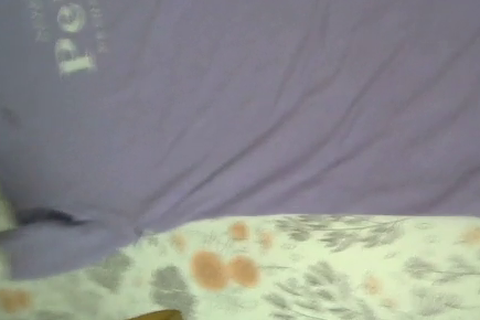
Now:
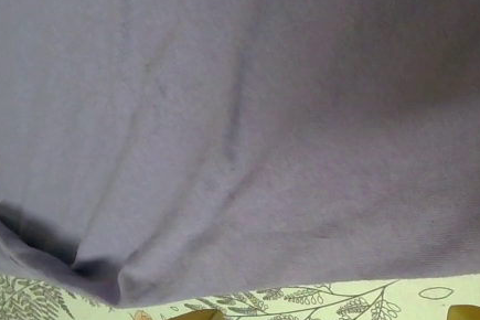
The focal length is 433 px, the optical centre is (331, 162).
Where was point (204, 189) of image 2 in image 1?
[315, 158]
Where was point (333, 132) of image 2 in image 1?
[396, 145]
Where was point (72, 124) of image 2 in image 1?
[238, 106]
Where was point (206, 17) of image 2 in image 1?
[348, 79]
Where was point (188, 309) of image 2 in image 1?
[276, 223]
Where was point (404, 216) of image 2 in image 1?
[418, 188]
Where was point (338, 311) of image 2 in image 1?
[371, 231]
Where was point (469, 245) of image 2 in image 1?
[443, 205]
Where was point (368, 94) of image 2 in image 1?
[416, 133]
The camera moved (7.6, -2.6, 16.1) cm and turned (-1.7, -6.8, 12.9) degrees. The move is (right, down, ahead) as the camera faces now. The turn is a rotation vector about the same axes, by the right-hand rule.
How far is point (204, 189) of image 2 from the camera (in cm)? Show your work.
Match in image 1: (315, 158)
Lens distortion: small
Without the rotation = (315, 158) rotated by (1.7, 6.8, -12.9) degrees = (364, 143)
Shift in x = 364 − 204 = 160 px
Pixels from centre = 364 − 331 = 33 px
Depth = (focal length × move right − pixels from centre × move ahead) ÷ shift = (433 × 7.6 − 33 × 16.1) ÷ 160 = (3290.8 − 531.3) ÷ 160 = 2759.5 ÷ 160 = 17.2 cm
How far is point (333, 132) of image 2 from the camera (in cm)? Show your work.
Match in image 1: (396, 145)
Lens distortion: small
Without the rotation = (396, 145) rotated by (1.7, 6.8, -12.9) degrees = (442, 111)
Shift in x = 442 − 333 = 109 px
Pixels from centre = 442 − 331 = 111 px
Depth = (focal length × move right − pixels from centre × move ahead) ÷ shift = (433 × 7.6 − 111 × 16.1) ÷ 109 = (3290.8 − 1787.1) ÷ 109 = 1503.7 ÷ 109 = 13.8 cm
